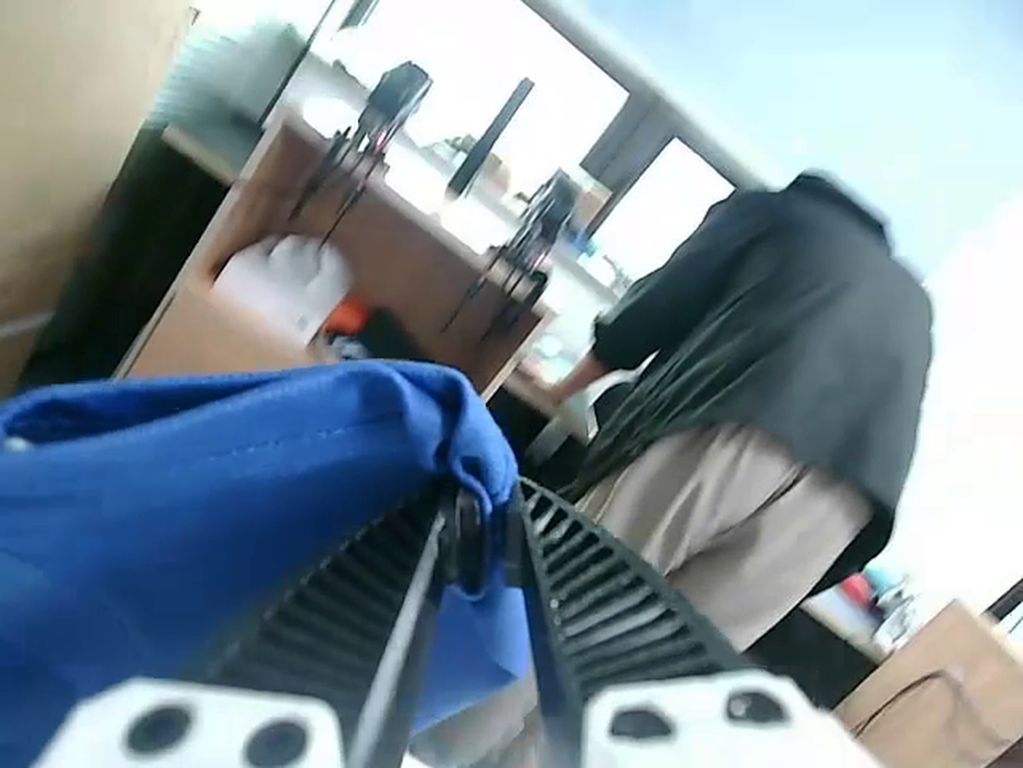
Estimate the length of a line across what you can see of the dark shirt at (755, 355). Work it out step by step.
Actual span ≈ 57.7 cm
Edge pixels: (614, 307), (918, 411)
Span in the image = √((918 − 614)² + (411 − 307)²) = 321 px
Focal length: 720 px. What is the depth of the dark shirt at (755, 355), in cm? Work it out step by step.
Depth = focal length × actual span / span in the image = 720 × 57.7 / 321 = 129.4 cm
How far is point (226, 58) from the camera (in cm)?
180.5
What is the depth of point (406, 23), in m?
2.346
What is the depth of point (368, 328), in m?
1.585
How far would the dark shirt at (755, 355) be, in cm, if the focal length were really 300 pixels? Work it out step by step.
Depth = focal length × actual span / span in the image = 300 × 57.7 / 321 = 53.9 cm
